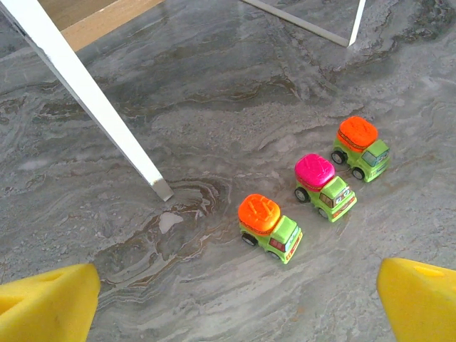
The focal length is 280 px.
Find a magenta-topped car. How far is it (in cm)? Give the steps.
Position in the image: (320, 188)
Endpoints: (296, 163), (345, 212)
Size in the image = sqrt((345 - 296)**2 + (212 - 163)**2) = 69 px
Real size ~ 5.5 cm
Distance from the camera = focal length * real size / size in the image = 280 * 5.5 / 69 = 22.3 cm
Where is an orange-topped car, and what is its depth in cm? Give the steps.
Position in the image: (266, 228)
Endpoints: (238, 210), (298, 243)
Size in the image = sqrt((298 - 238)**2 + (243 - 210)**2) = 68 px
Real size ~ 5.2 cm
Distance from the camera = focal length * real size / size in the image = 280 * 5.2 / 68 = 21.4 cm
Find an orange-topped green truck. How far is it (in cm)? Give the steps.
Position in the image: (358, 147)
Endpoints: (338, 132), (386, 167)
Size in the image = sqrt((386 - 338)**2 + (167 - 132)**2) = 59 px
Real size ~ 5.1 cm
Distance from the camera = focal length * real size / size in the image = 280 * 5.1 / 59 = 24.2 cm
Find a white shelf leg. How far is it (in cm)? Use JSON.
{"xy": [26, 14], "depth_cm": 11.5}
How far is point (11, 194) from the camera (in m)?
0.288
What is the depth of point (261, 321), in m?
0.198
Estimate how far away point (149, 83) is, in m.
0.352
